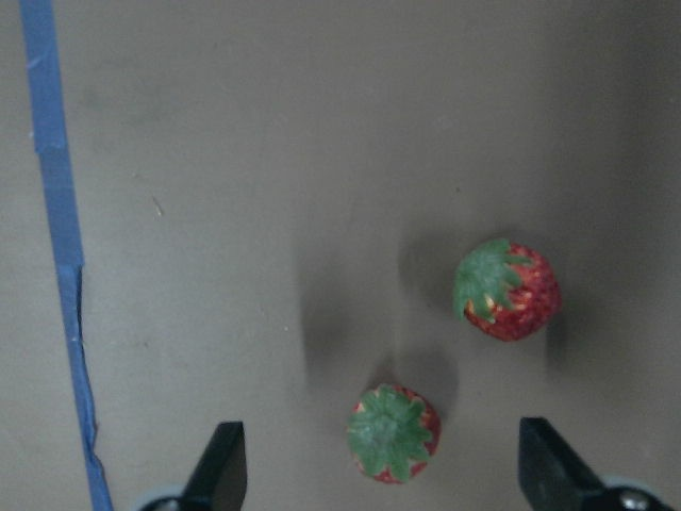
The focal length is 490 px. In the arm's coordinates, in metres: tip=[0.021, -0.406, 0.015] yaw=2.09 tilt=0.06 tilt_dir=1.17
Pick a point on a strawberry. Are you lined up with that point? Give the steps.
Strawberry: pixel (507, 292)
Spot straight below the gripper: (379, 435)
Gap right in the picture ≈ 0.038 m
Gap up in the picture ≈ 0.048 m
Picture right, in the arm's axes = (cos(yaw), sin(yaw)) = (cos(2.09), sin(2.09)) = (-0.496, 0.868)
Picture up, in the arm's axes = (-sin(yaw), cos(yaw)) = (-0.868, -0.496)
Move = gap right · picture right + gap up · picture up = 0.038 · (-0.496, 0.868) + 0.048 · (-0.868, -0.496) = (-0.061, 0.009) m
Target = tip + move = (0.021, -0.406) + (-0.061, 0.009) = (-0.040, -0.397) m
Distance to move = √((-0.061)² + 0.009²) = 0.062 m
Lined up (within 0.02 m)? 0.062 ≥ 0.02, so no
